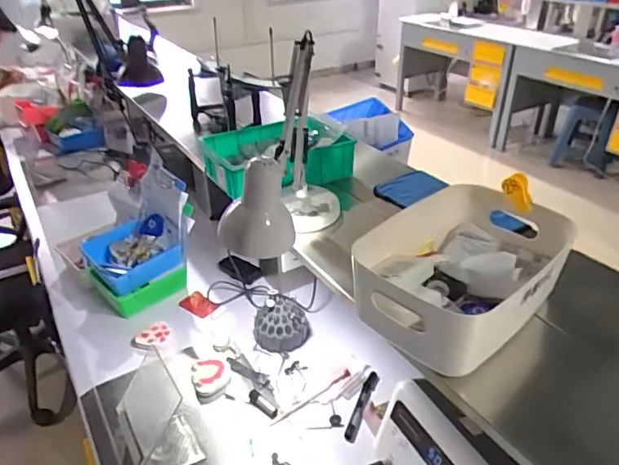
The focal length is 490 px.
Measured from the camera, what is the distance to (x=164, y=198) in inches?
41.76

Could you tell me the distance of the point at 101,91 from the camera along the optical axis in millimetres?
1829

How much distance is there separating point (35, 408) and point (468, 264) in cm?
166.0

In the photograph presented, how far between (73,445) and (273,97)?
1.38 meters

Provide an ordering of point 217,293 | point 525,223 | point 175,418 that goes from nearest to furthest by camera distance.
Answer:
point 175,418 → point 525,223 → point 217,293

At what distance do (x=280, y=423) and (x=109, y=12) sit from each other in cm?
236.8

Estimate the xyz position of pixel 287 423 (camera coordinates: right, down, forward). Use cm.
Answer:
(-3.8, 32.4, 83.7)

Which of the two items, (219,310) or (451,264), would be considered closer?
(451,264)

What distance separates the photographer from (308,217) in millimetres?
900

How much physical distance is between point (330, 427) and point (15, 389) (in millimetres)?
1437

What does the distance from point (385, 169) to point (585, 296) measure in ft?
1.98

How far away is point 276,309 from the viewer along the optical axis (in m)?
0.95

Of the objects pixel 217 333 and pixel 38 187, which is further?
pixel 38 187

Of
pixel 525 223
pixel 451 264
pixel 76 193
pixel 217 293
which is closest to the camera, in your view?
pixel 451 264

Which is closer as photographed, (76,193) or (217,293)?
(217,293)

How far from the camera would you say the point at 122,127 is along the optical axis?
1884 millimetres

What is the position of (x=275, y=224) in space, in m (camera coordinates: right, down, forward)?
(-0.053, -0.012, 0.756)

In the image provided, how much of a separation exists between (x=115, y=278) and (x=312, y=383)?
1.509 feet

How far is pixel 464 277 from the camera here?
0.71m

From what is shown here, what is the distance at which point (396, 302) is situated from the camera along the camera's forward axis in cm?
60.9

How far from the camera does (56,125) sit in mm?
1834

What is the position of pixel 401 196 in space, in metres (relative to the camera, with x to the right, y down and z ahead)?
(0.188, -0.073, 1.011)

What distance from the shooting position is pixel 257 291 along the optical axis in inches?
43.19
